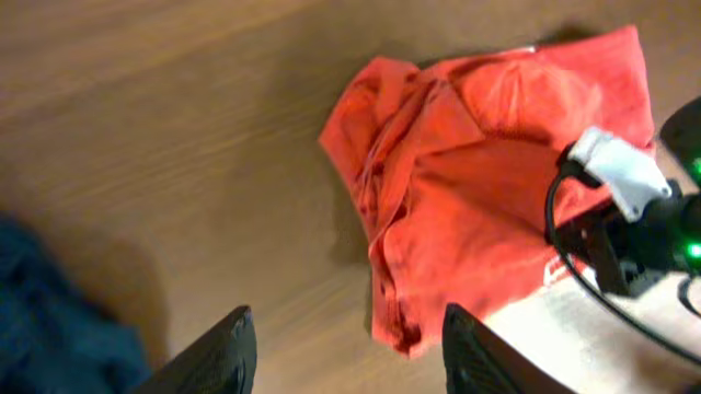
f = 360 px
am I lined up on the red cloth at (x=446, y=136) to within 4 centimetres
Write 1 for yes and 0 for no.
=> 0
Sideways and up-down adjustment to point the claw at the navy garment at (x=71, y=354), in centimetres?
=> left: 21.2, down: 15.2
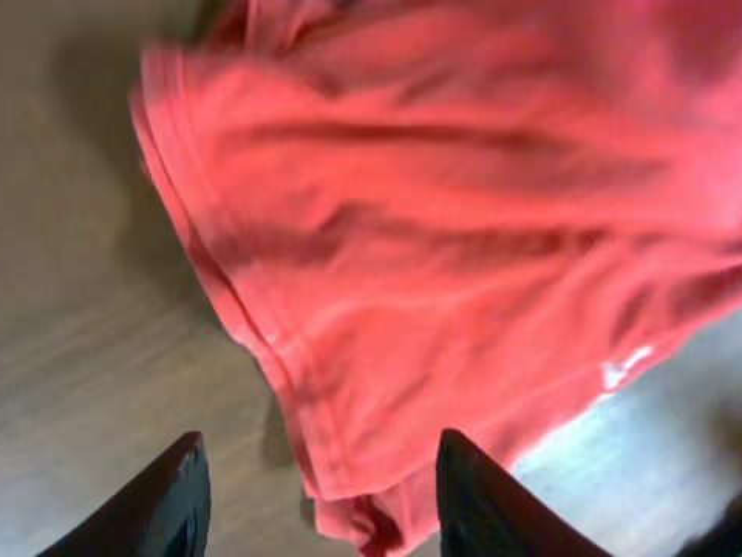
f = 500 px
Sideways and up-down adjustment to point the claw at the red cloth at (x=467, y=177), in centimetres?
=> right: 6.8, up: 1.1
